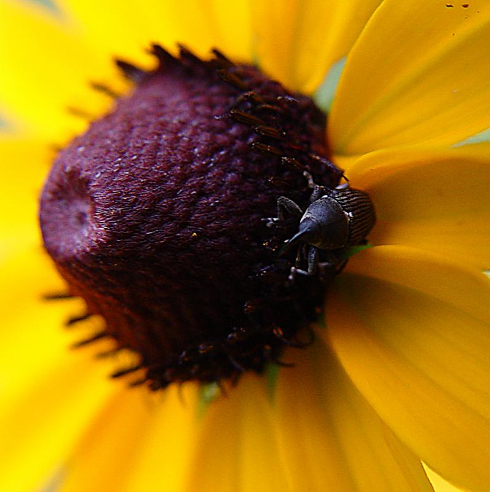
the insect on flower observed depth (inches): 1.9
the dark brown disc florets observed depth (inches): 2.0
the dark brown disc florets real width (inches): 0.6
